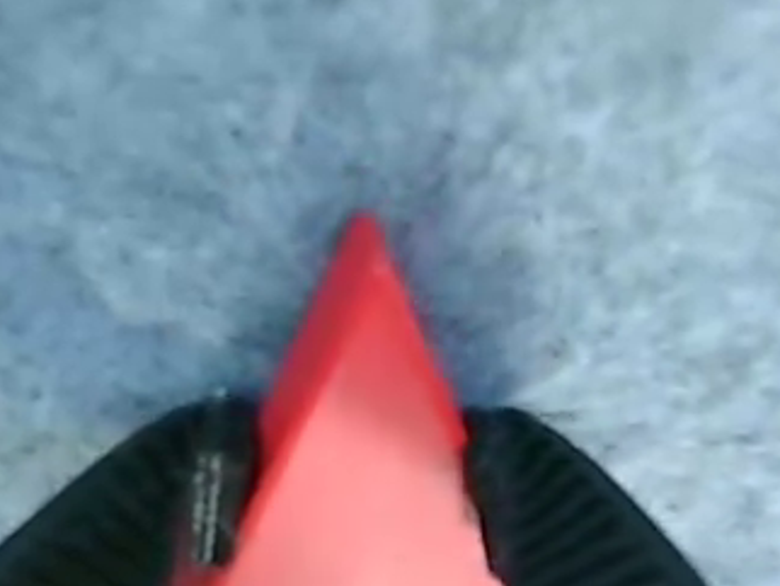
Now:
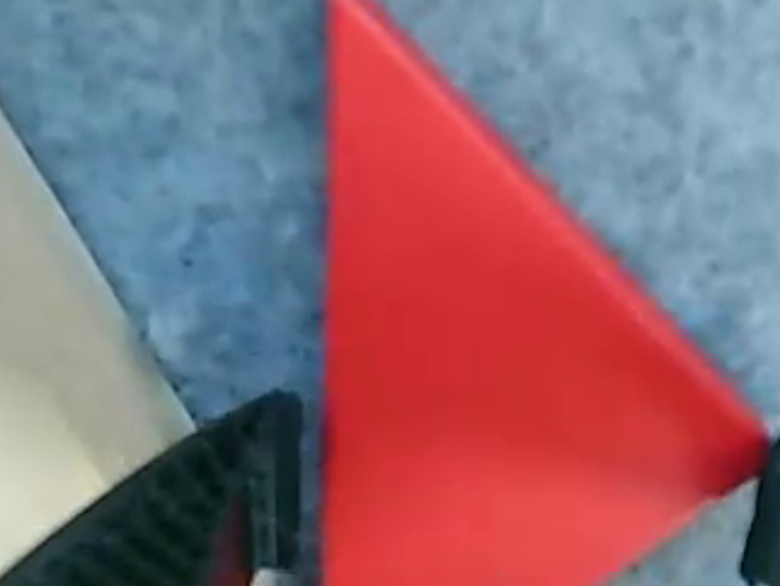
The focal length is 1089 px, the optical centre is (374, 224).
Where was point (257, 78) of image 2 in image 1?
hidden
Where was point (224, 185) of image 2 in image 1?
hidden
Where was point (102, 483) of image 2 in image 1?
out of view
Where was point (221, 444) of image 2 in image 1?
on the gripper
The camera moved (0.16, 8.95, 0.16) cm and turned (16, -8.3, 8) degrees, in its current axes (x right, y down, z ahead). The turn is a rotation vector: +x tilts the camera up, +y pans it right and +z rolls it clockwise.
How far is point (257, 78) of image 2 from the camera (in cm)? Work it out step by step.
Same point in image 1: hidden, so can't triangulate
Depth by eye ≈ 11.6 cm
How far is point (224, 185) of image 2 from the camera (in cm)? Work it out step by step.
Same point in image 1: hidden, so can't triangulate
Depth by eye ≈ 12.1 cm
